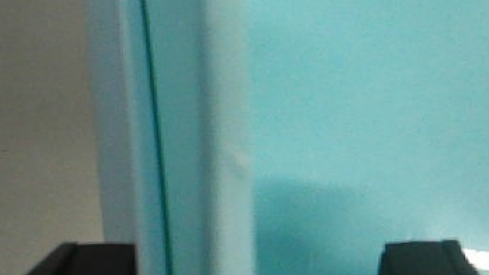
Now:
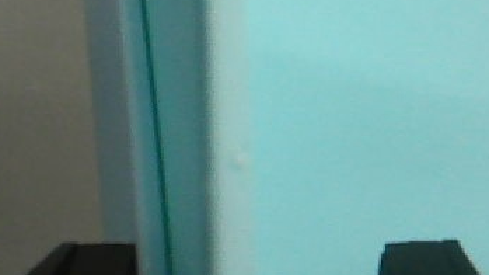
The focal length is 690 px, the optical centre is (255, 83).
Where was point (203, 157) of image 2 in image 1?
[208, 156]
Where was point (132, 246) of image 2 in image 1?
on the gripper
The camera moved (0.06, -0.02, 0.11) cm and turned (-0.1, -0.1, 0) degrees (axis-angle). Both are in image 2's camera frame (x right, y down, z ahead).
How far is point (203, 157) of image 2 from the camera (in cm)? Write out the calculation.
In image 1: (208, 156)
Lens distortion: small
Corrected for the turn = (208, 156) rotated by (0.1, 0.1, 0) degrees = (209, 155)
Parallax in x = 209 - 203 = 6 px, too small to triangulate
Depth by eye ≈ 8.3 cm
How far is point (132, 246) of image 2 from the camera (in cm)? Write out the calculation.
In image 1: it moves with the camera, so can't triangulate
Depth by eye ≈ 10.2 cm
